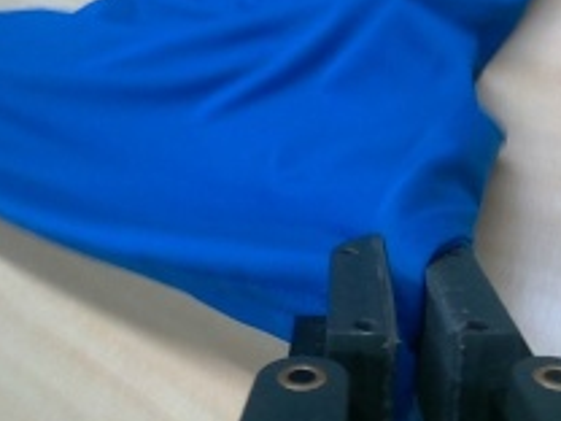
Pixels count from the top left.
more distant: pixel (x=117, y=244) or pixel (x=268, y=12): Pixel (x=268, y=12).
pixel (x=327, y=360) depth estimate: 7 centimeters.
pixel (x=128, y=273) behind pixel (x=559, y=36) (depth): 4 centimeters.
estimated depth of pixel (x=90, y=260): 25 centimeters.
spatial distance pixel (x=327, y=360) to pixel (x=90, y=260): 19 centimeters.
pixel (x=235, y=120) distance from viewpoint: 23 centimeters.
